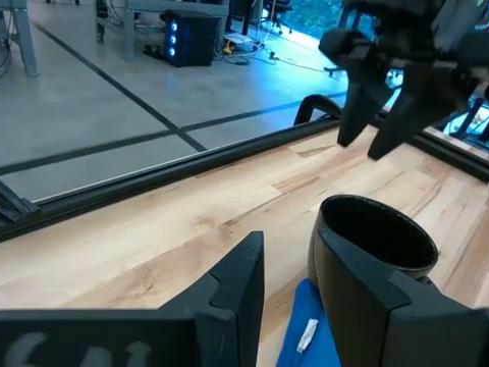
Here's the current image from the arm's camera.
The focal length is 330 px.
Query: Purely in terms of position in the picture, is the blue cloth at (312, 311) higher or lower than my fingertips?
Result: lower
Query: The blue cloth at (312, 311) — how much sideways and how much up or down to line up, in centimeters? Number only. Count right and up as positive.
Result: [4.1, -16.4]
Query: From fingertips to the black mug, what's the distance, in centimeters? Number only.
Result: 26.3
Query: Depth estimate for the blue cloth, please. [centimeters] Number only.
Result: 31.4
